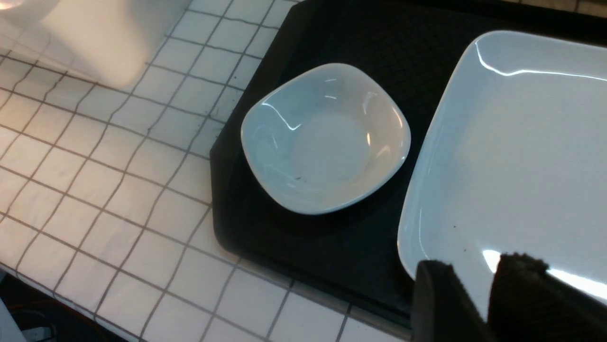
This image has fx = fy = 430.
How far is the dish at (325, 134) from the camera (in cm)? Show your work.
Physical span ≈ 13.0 cm
Edge pixels: (260, 183), (389, 97)
Span in the image = √((389 - 260)² + (183 - 97)²) = 155 px
Distance from the camera = focal length · physical span / span in the image = 430 · 13.0 / 155 = 36.1 cm
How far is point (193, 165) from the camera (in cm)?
40.0
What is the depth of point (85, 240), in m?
0.387
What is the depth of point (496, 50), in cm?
36.9
